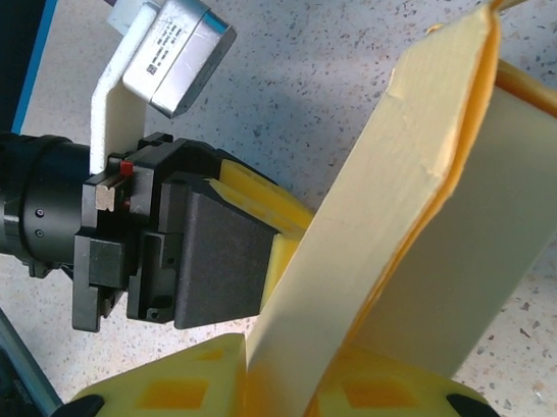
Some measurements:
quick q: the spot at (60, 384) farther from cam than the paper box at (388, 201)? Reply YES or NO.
YES

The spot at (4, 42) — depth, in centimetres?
58.0 centimetres

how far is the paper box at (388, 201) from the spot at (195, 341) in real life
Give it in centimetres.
23.5 centimetres

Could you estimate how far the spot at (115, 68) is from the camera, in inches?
5.7 inches

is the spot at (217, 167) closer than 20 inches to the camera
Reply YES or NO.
YES

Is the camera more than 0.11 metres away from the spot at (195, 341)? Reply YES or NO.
YES

